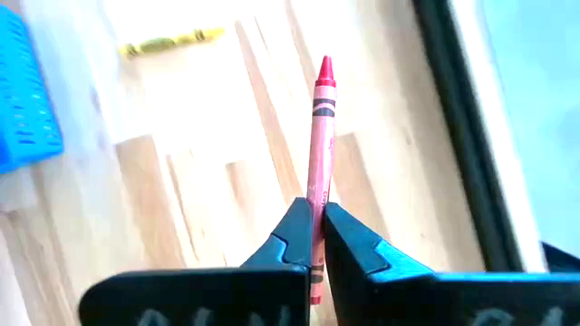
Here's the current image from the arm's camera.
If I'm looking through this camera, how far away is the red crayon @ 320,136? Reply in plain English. From where the picture was taken, the red crayon @ 320,136 is about 0.10 metres away.
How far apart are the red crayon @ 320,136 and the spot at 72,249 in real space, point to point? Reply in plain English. The vector from the red crayon @ 320,136 to the spot at 72,249 has a length of 0.29 metres.
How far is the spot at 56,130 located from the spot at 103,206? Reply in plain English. The straight-line distance between the spot at 56,130 and the spot at 103,206 is 0.08 metres.
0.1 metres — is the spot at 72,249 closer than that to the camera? No.
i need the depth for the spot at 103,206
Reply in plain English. The spot at 103,206 lies at roughly 0.27 metres from the camera.
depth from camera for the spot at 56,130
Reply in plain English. From the viewpoint of this photo, the spot at 56,130 is 0.26 metres away.
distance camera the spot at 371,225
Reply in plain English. The spot at 371,225 lies at roughly 0.24 metres from the camera.
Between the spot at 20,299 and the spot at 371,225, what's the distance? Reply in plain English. A straight line from the spot at 20,299 to the spot at 371,225 would be 0.34 metres long.
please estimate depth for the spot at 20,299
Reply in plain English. The spot at 20,299 is at a depth of 0.28 metres.
